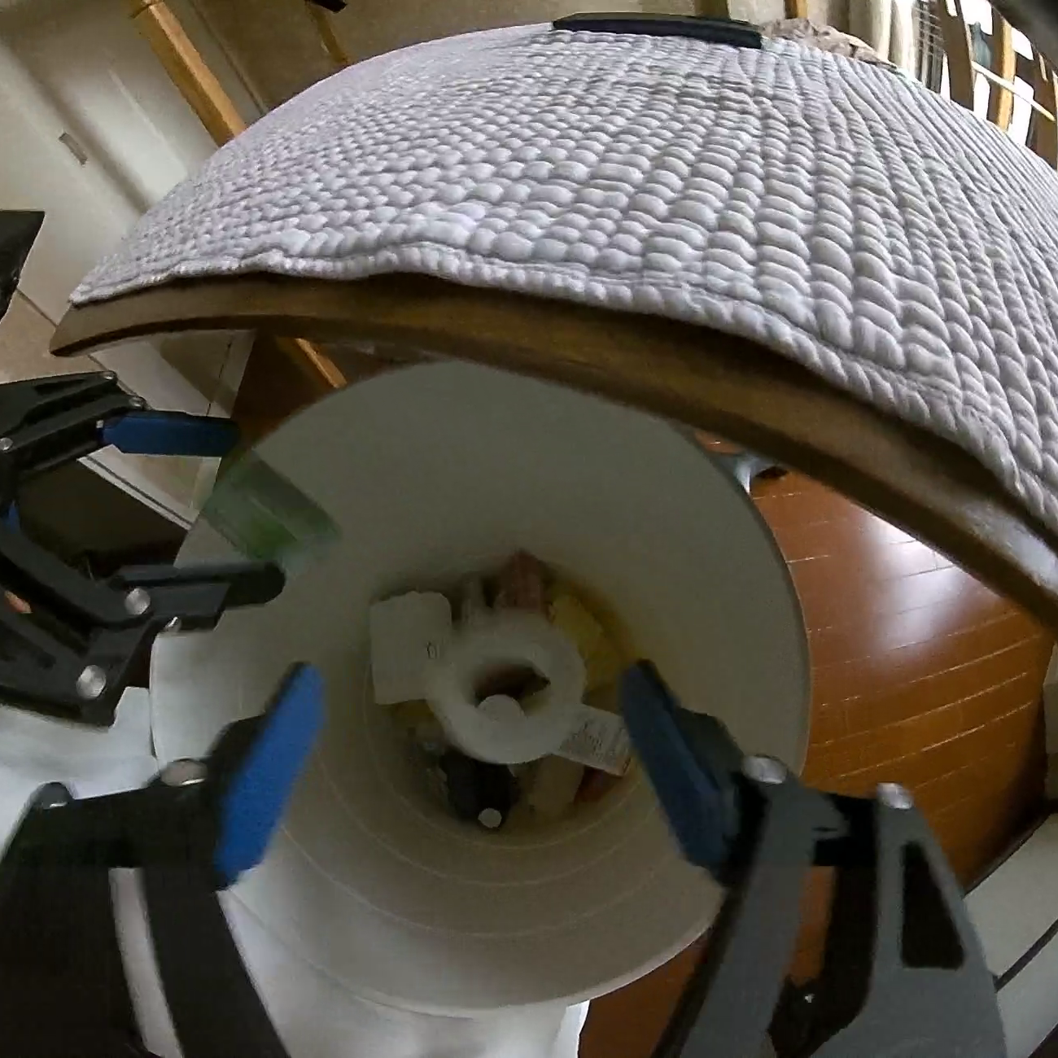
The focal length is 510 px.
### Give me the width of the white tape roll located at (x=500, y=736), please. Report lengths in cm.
9.8 centimetres

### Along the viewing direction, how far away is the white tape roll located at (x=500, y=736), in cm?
31.0 centimetres

